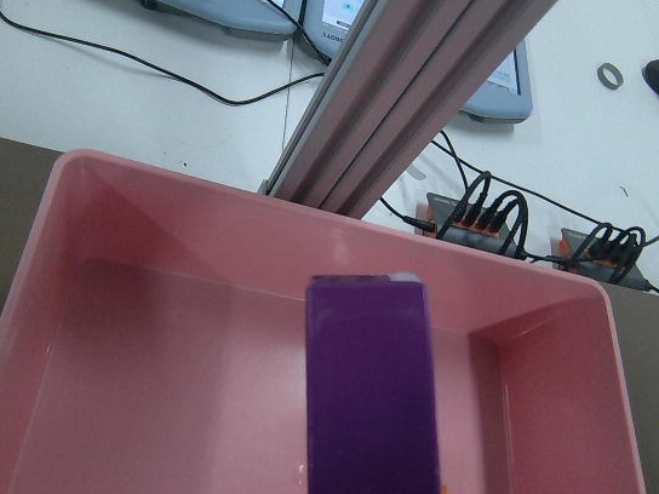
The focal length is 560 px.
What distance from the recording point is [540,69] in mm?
794

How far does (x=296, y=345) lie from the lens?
368 mm

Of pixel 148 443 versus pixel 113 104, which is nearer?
pixel 148 443

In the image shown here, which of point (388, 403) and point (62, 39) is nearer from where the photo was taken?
point (388, 403)

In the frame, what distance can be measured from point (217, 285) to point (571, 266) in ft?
1.360

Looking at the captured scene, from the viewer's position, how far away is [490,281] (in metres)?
0.352

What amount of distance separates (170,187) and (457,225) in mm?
358

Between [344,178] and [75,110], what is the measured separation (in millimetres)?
304

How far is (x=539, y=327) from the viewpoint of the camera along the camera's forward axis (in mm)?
393

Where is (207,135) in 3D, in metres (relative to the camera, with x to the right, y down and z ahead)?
(-0.118, -0.109, 0.546)

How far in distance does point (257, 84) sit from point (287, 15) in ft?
0.281

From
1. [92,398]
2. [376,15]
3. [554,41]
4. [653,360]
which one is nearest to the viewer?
[376,15]

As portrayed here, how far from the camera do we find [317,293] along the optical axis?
139 mm

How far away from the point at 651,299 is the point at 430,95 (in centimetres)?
37.0

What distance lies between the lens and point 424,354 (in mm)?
137

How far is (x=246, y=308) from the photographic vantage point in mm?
367

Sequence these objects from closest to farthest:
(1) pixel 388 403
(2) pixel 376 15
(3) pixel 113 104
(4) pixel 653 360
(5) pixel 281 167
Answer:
1. (1) pixel 388 403
2. (2) pixel 376 15
3. (5) pixel 281 167
4. (4) pixel 653 360
5. (3) pixel 113 104

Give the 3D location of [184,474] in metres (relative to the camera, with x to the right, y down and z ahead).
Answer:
(-0.080, 0.125, 0.312)

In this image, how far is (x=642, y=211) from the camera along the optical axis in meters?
0.743

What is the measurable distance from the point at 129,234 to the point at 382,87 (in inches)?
6.48

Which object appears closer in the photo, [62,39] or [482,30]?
[482,30]

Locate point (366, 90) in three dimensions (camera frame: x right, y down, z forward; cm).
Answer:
(1.8, -7.5, 26.7)

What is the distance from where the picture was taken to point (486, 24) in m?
0.233
